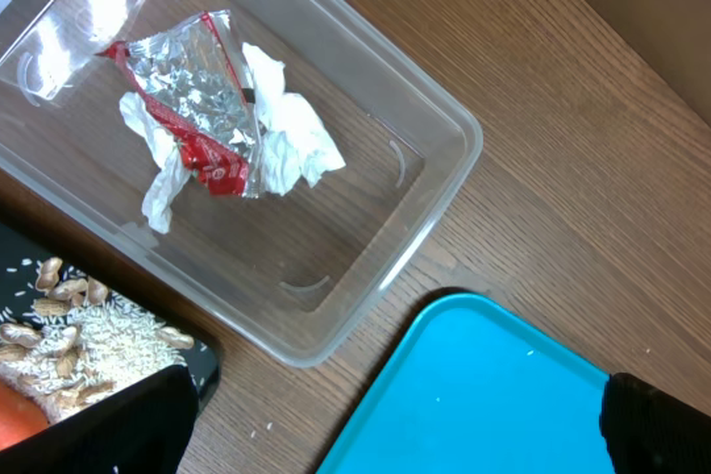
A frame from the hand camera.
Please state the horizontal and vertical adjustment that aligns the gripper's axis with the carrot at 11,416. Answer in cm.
26.1 cm left, 16.1 cm down

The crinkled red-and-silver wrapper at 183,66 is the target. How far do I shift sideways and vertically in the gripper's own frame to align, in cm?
13.9 cm left, 5.1 cm up

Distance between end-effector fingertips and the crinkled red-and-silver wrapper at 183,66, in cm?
26.5 cm

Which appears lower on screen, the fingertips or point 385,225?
the fingertips

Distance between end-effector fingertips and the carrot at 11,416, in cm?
33.3 cm

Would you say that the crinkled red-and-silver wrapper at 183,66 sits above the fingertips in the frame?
yes

